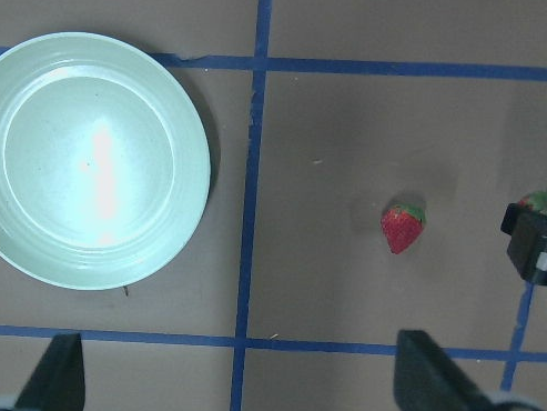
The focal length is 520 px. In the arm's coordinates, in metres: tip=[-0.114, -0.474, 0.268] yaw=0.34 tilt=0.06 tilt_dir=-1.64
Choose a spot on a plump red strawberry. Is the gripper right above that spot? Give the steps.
Plump red strawberry: pixel (403, 223)
Spot straight below the gripper: (229, 180)
Gap right in the picture ~ 0.132 m
Gap up in the picture ~ -0.031 m
Picture right, in the arm's axes = (cos(yaw), sin(yaw)) = (cos(0.34), sin(0.34)) = (0.943, 0.333)
Picture up, in the arm's axes = (-sin(yaw), cos(yaw)) = (-0.333, 0.943)
Move = gap right * picture right + gap up * picture up = 0.132 * (0.943, 0.333) + (-0.031) * (-0.333, 0.943) = (0.135, 0.015) m
Goal = tip + move = (-0.114, -0.474) + (0.135, 0.015) = (0.021, -0.459) m
Length of the move = sqrt(0.135**2 + 0.015**2) = 0.136 m
Lined up (within 0.02 m)? 0.136 >= 0.02, so no
